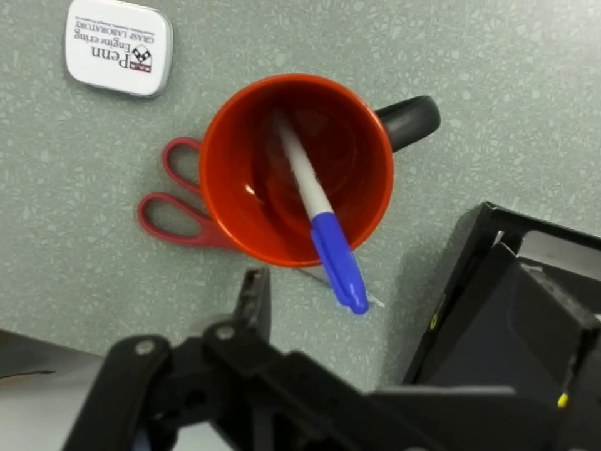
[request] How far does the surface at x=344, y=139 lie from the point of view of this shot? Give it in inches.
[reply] roughly 10.7 in
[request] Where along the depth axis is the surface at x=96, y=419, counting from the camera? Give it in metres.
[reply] roughly 0.086 m
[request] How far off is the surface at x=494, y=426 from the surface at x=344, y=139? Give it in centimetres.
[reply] roughly 20.7 cm
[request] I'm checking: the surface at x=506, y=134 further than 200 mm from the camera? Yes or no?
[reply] yes
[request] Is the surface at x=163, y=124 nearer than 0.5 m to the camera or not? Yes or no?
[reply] yes
